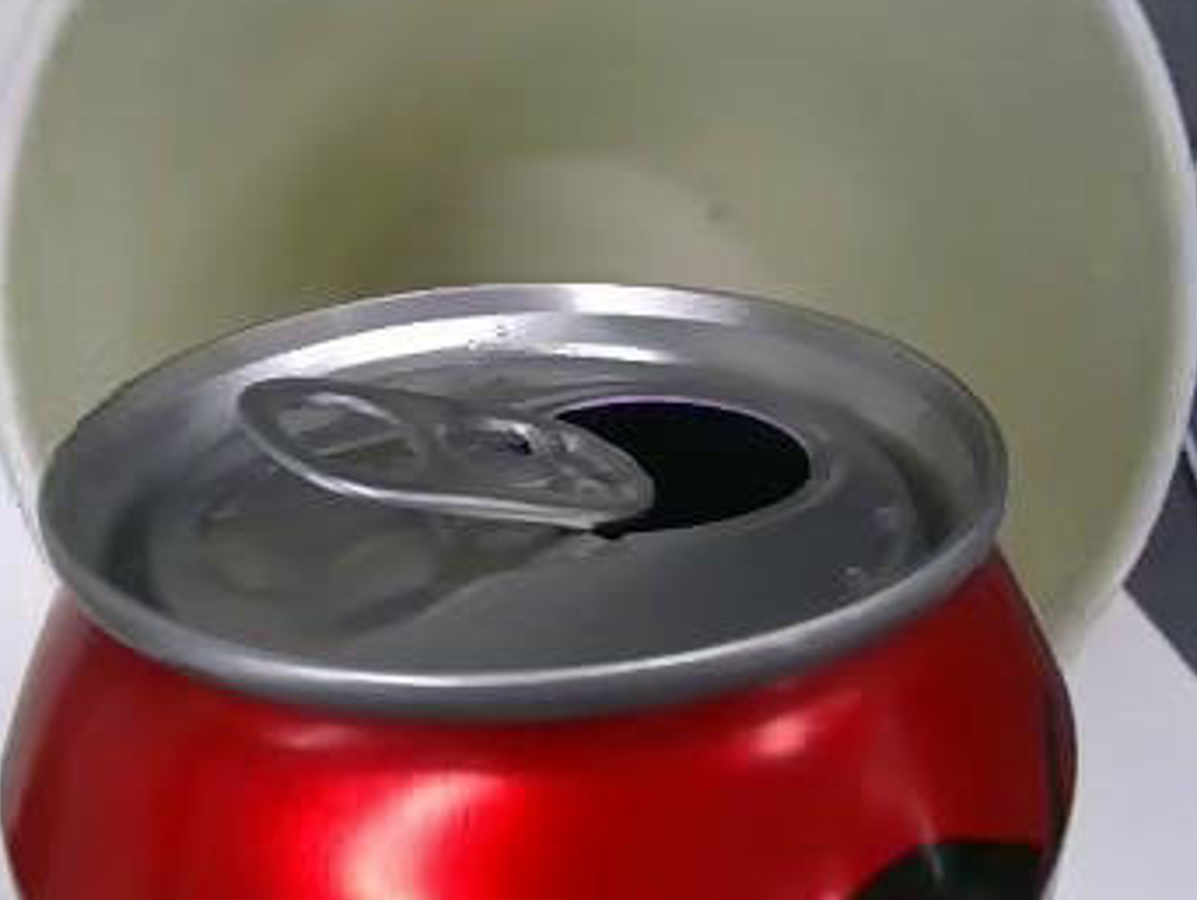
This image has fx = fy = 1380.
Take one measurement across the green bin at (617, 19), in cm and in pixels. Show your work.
Real size ≈ 19.9 cm
Opposite edges: (16, 63), (1194, 199)
Size in pixels = √((1194 − 16)² + (199 − 63)²) = 1186 px
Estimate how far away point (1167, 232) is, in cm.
23.4
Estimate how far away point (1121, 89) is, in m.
0.239
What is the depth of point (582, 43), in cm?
35.9
